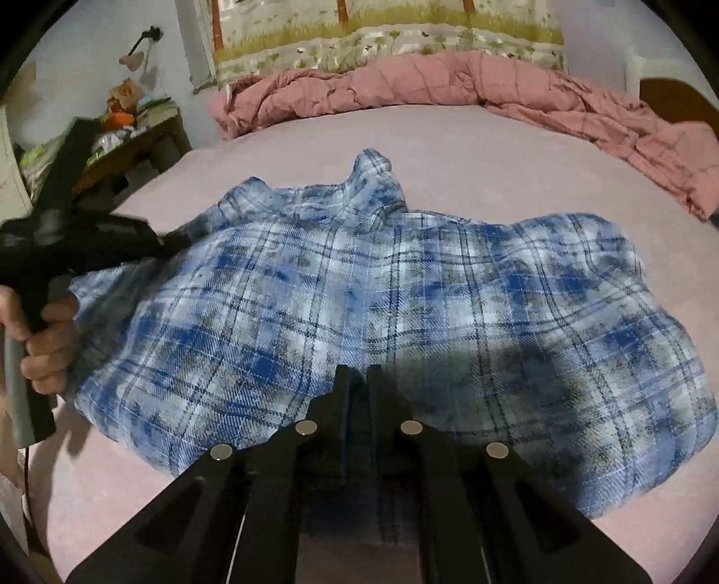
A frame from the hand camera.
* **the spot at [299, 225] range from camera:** 17.6 centimetres
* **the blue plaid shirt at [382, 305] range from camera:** 14.4 centimetres
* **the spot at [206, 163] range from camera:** 57.0 centimetres
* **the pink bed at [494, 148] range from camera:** 34.5 centimetres
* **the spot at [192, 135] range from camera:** 115.7 centimetres
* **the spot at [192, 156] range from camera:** 75.5 centimetres
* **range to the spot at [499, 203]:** 22.4 centimetres
